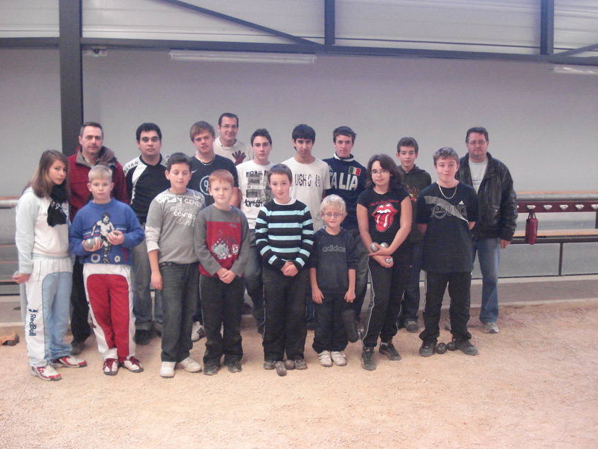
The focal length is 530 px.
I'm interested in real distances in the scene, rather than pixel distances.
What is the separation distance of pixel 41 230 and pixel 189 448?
1.86 metres

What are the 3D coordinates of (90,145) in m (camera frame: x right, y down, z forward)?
(-1.53, -0.58, 3.90)

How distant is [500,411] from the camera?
3.06m

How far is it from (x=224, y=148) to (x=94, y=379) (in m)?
2.17

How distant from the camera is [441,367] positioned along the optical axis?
3.75 metres

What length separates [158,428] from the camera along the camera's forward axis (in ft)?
9.33

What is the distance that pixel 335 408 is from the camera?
10.1ft

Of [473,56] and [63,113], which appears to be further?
[473,56]

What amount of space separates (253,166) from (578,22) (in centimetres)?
571

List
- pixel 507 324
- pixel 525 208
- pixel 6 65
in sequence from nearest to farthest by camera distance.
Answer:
pixel 507 324 → pixel 525 208 → pixel 6 65

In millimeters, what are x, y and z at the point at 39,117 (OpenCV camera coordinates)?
(-4115, -1693, 8415)

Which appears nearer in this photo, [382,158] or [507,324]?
[382,158]

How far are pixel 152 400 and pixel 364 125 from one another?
6.73 metres

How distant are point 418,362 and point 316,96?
233 inches

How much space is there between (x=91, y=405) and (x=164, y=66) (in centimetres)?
645

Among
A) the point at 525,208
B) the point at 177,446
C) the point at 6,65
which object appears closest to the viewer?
the point at 177,446

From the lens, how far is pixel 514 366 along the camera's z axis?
3.78 meters

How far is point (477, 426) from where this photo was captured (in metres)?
2.88

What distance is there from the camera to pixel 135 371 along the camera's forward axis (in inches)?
142

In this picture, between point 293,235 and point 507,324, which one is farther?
point 507,324

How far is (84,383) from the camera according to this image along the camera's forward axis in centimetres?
344

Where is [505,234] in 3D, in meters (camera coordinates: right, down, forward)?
(1.76, 0.08, 4.50)

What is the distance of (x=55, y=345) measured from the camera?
3.66m
